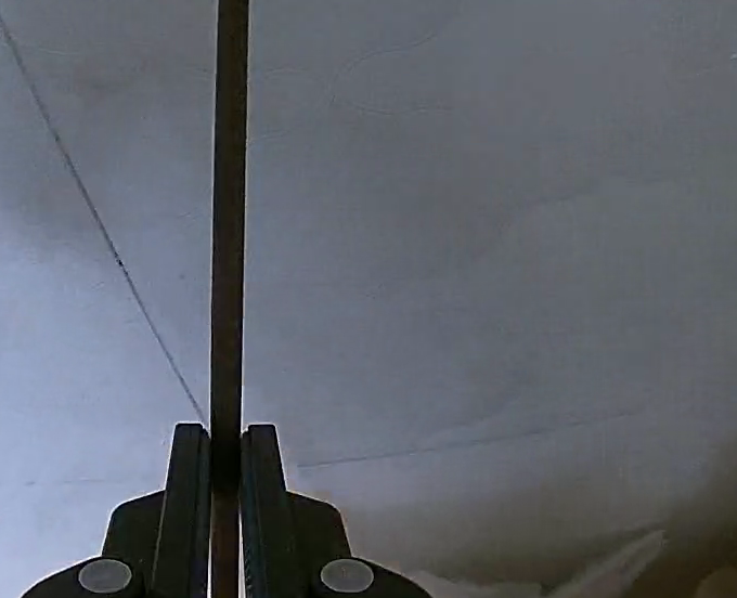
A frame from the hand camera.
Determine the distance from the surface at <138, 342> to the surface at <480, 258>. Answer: Approx. 12.4 cm
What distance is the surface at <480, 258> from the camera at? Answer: Approx. 21.2 cm
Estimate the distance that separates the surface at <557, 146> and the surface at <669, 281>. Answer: Approx. 7.0 cm
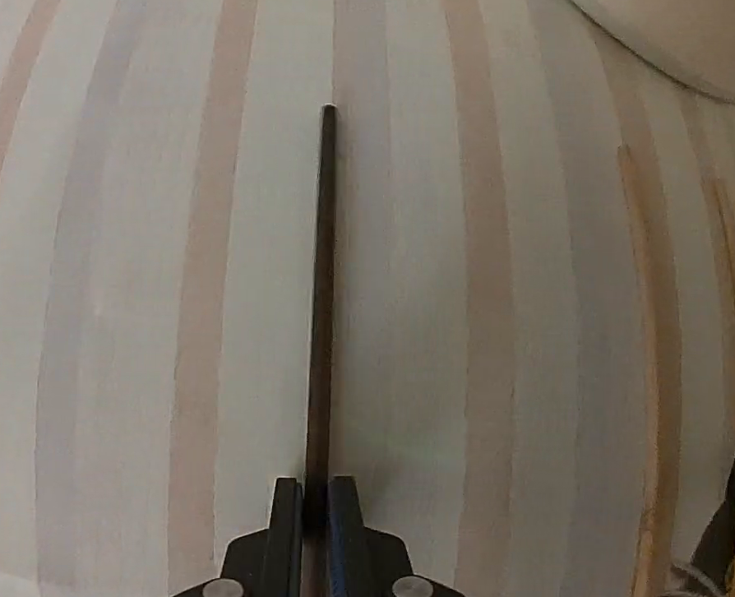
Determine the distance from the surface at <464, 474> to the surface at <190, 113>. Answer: Approx. 11.9 cm
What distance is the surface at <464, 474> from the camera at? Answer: Approx. 11.4 cm
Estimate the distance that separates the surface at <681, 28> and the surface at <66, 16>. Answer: Approx. 21.9 cm
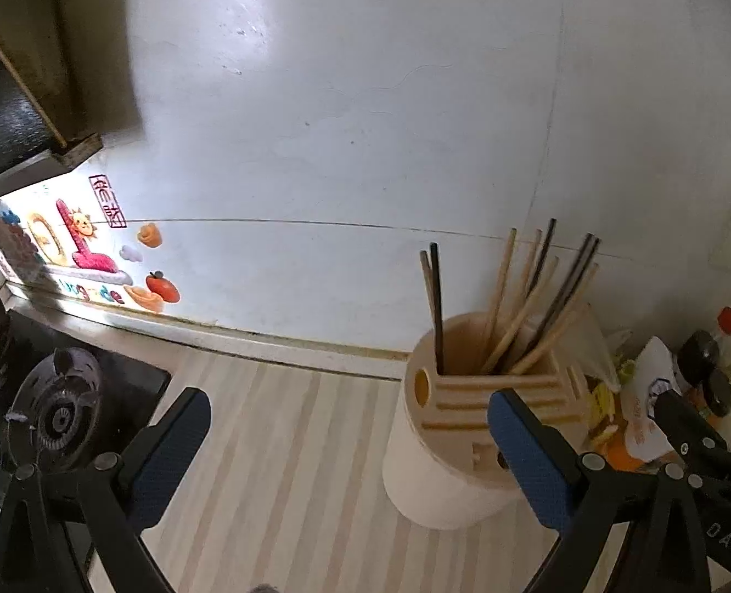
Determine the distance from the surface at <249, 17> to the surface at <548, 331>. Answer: Approx. 30.3 cm
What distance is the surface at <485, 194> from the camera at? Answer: Approx. 23.5 cm
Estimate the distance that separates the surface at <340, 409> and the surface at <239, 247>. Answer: Approx. 22.0 cm
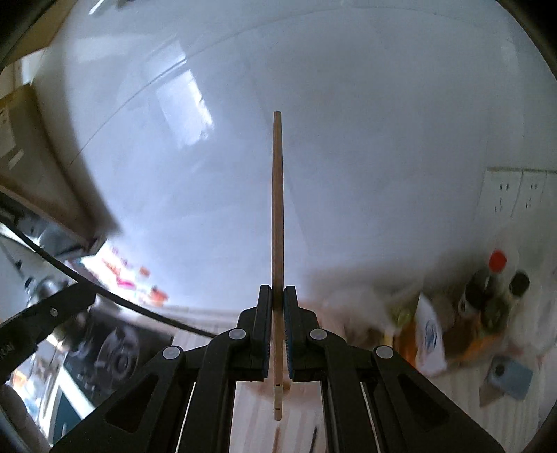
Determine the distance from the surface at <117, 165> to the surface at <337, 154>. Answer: Approx. 35.6 cm
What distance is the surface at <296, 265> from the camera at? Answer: Approx. 35.3 cm
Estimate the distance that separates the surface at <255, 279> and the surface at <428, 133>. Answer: Approx. 36.6 cm
